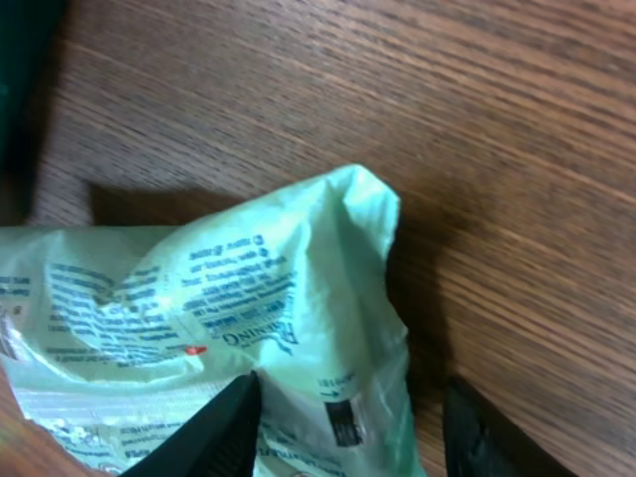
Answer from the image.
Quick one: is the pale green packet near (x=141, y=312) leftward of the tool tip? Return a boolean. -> True
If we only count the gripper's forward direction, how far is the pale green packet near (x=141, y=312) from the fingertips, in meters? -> In the pointing direction, the distance still to close between the jaws and the pale green packet near (x=141, y=312) is 0.006 m.
